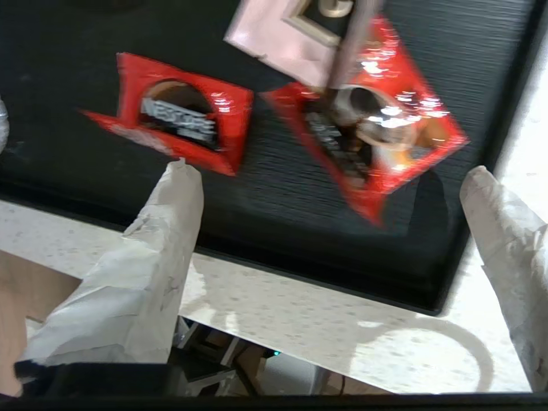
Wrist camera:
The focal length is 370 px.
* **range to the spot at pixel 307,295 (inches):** 8.0
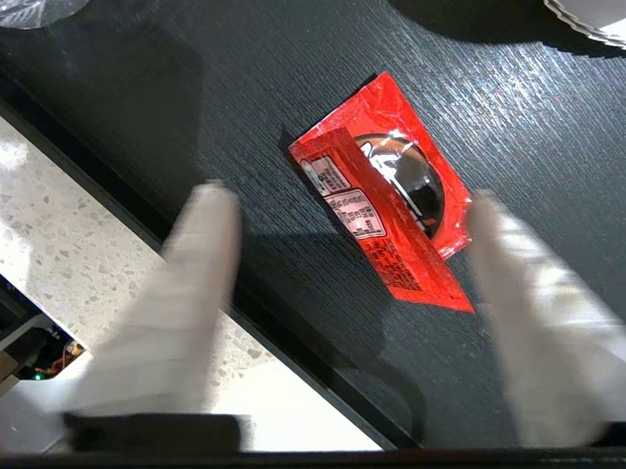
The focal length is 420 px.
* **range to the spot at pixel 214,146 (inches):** 5.3
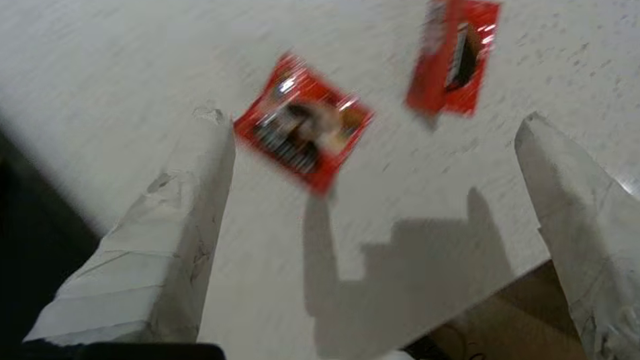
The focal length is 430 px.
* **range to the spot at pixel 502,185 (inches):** 9.2
